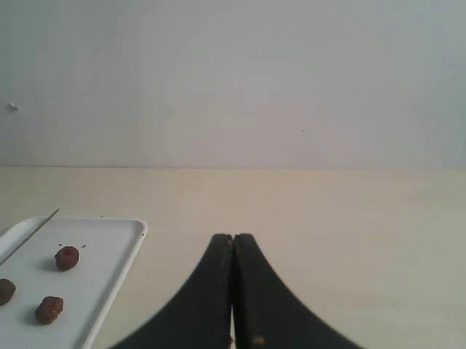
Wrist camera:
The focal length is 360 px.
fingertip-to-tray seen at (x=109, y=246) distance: 39.7 cm.
